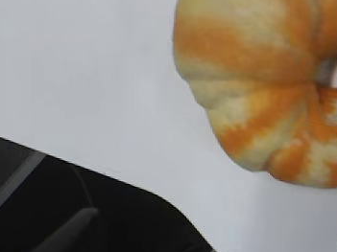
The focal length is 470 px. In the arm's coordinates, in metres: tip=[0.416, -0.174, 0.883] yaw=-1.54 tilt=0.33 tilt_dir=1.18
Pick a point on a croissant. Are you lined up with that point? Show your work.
Croissant: at (299, 50)
Where the gripper would land: (271, 170)
Gap right in the image ≈ 0.009 m
Gap up in the image ≈ 0.045 m
Image right, in the arm's axes = (cos(yaw), sin(yaw)) = (cos(-1.54), sin(-1.54)) = (0.031, -1.000)
Image up, in the arm's axes = (-sin(yaw), cos(yaw)) = (1.000, 0.031)
Move = gap right × image right + gap up × image up = 0.009 × (0.031, -1.000) + 0.045 × (1.000, 0.031) = (0.045, -0.008) m
New position = tip + move = (0.416, -0.174) + (0.045, -0.008) = (0.461, -0.182) m
Length of the move = √(0.045² + (-0.008)²) = 0.046 m
Lined up (within 0.02 m)? 0.046 ≥ 0.02, so no
